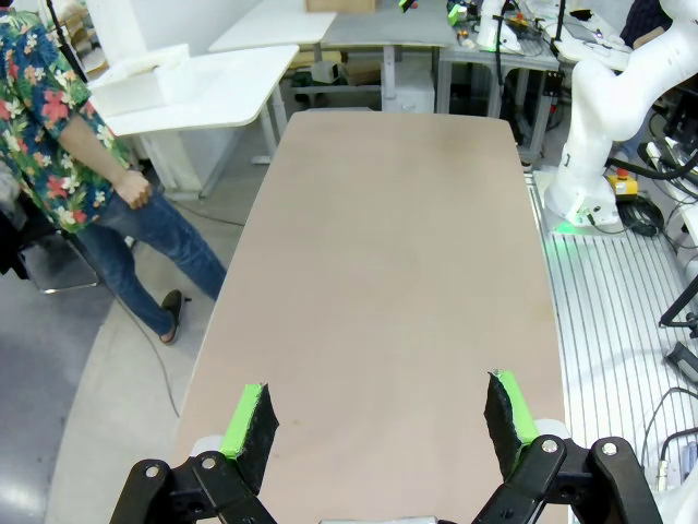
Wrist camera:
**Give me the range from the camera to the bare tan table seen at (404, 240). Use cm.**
approximately 75.2 cm

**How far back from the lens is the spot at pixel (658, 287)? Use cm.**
approximately 78.9 cm

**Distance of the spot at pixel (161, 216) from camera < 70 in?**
yep

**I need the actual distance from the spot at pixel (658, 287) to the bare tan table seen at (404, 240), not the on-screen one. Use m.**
approximately 0.686 m

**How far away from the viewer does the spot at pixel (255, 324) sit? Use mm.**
approximately 662 mm

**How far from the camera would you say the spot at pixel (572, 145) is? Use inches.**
approximately 32.0 in

